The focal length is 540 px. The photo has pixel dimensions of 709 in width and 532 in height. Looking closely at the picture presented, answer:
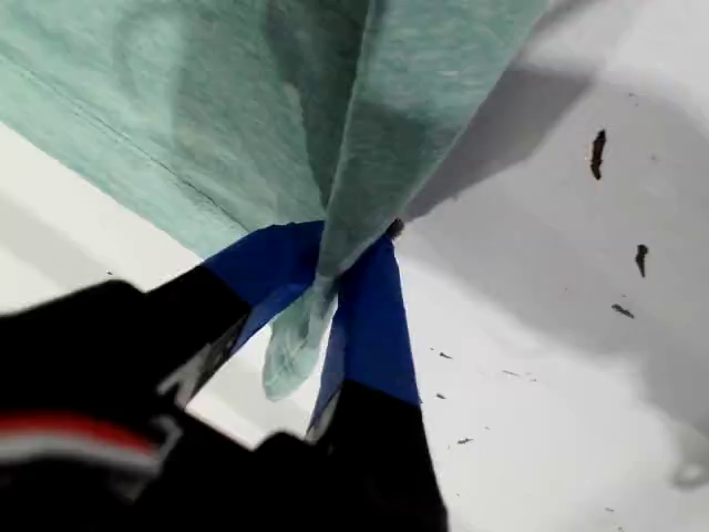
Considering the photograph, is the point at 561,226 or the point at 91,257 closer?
the point at 561,226

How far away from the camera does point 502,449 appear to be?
0.639 feet

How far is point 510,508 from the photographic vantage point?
220 mm

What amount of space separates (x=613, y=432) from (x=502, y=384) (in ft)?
0.12

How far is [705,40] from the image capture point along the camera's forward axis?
91 mm

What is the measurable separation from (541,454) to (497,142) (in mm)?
121

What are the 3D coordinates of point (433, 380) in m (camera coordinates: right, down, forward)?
(0.027, 0.038, 0.181)

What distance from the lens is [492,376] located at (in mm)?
169

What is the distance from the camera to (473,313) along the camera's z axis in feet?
0.51

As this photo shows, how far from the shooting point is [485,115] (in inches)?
4.53

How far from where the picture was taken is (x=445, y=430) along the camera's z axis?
0.648 ft

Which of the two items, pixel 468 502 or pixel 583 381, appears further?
pixel 468 502

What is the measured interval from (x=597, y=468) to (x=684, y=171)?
0.383ft

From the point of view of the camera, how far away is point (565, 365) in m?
0.15

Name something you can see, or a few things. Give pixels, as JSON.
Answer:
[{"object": "tshirt", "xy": [223, 100]}]

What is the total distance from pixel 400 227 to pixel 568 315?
4.9 centimetres

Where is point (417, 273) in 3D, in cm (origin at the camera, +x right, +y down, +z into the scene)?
(1.8, 0.2, 15.2)
